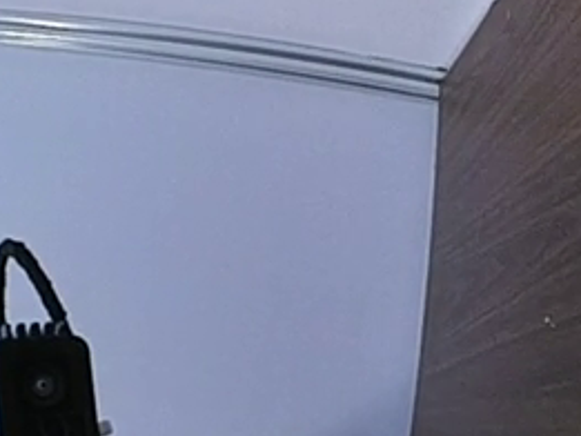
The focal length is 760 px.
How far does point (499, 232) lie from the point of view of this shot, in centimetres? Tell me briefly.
From the viewpoint of this photo, point (499, 232) is 54.8 centimetres away.
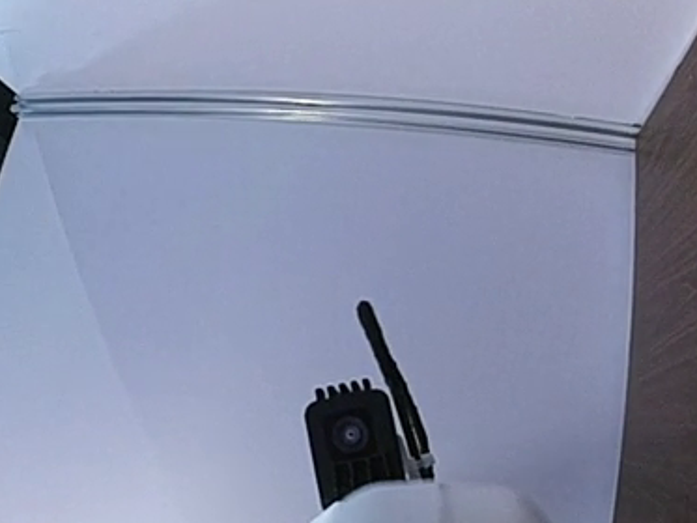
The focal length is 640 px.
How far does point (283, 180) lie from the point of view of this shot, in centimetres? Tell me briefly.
From the viewpoint of this photo, point (283, 180) is 83.3 centimetres away.
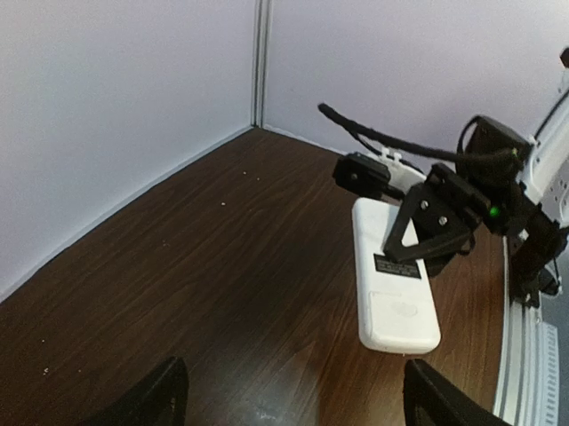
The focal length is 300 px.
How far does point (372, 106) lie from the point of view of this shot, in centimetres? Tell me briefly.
From the viewpoint of this photo, point (372, 106) is 68.3 centimetres away.
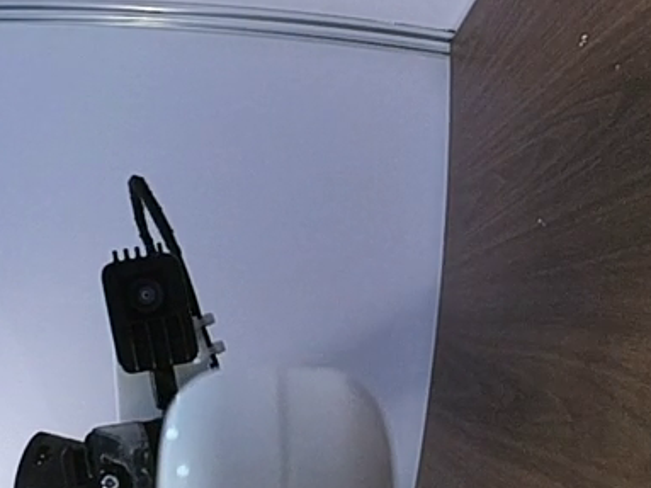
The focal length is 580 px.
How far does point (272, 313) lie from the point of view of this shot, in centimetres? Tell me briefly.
From the viewpoint of this photo, point (272, 313) is 73.2 centimetres away.
